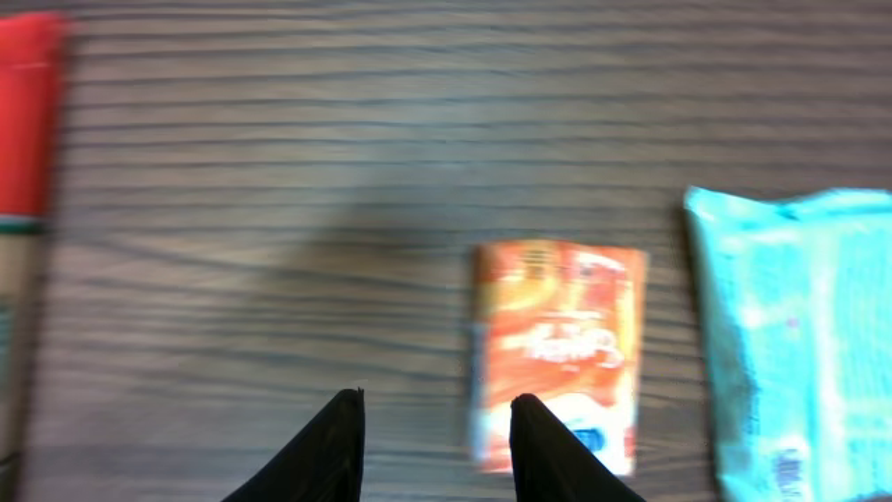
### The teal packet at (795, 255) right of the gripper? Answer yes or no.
Yes

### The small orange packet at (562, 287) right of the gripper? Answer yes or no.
Yes

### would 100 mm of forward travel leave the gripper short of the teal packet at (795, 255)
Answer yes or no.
No

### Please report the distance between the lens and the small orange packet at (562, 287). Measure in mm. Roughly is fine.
142 mm.

